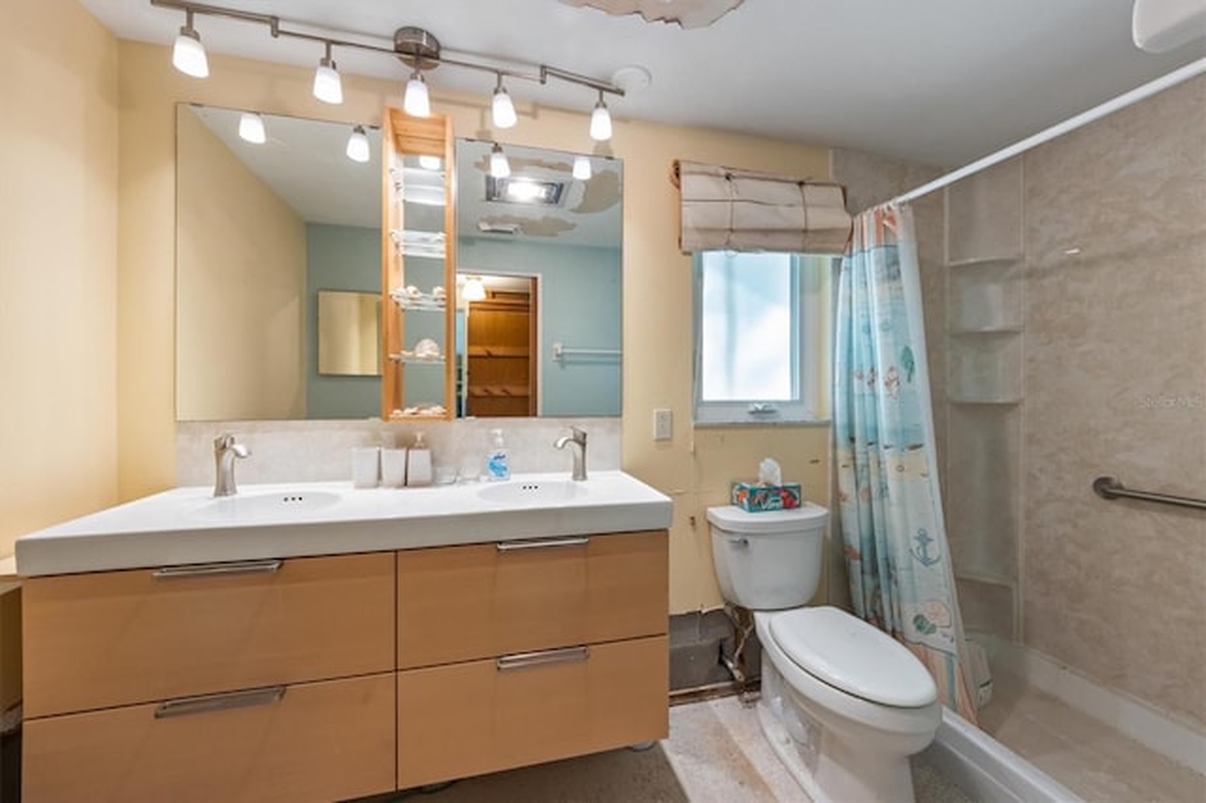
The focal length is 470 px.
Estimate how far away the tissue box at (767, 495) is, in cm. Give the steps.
Opposite edges: (731, 497), (802, 498)
True span ~ 25.7 cm
Span in pixels = sqrt((802 - 731)**2 + (498 - 497)**2) = 71 px
Distance = focal length * true span / span in pixels = 470 * 25.7 / 71 = 170.1 cm
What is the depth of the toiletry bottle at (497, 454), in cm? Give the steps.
Opposite edges: (495, 428), (499, 480)
True span ~ 17.1 cm
Span in pixels = sqrt((499 - 495)**2 + (480 - 428)**2) = 52 px
Distance = focal length * true span / span in pixels = 470 * 17.1 / 52 = 154.6 cm
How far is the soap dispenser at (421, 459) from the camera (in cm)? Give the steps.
Opposite edges: (420, 431), (420, 486)
True span ~ 16.8 cm
Span in pixels = 486 - 431 = 55 px
Distance = focal length * true span / span in pixels = 470 * 16.8 / 55 = 143.6 cm
